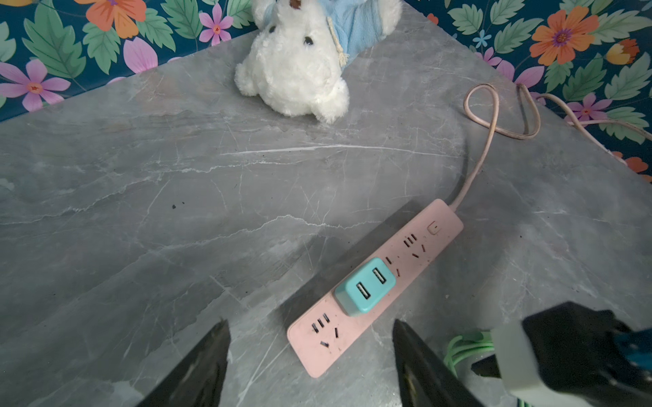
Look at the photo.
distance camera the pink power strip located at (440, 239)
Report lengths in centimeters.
about 25.5 cm
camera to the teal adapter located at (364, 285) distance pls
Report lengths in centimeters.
about 17.7 cm
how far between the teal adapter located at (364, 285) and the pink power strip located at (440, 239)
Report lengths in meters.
about 0.130 m
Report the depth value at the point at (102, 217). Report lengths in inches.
about 9.2 in
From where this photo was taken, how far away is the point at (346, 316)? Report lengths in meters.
about 0.206 m
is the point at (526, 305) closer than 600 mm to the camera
yes
